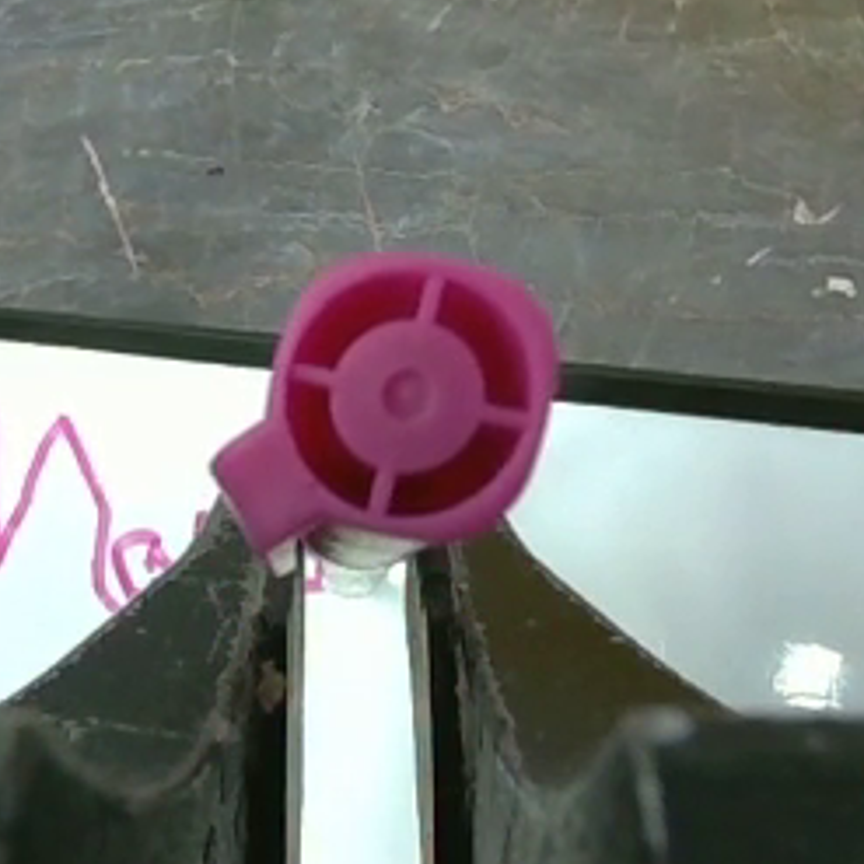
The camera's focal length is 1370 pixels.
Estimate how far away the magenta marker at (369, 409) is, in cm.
8.4
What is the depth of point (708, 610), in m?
0.197
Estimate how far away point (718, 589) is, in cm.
19.6
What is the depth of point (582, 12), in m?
0.434
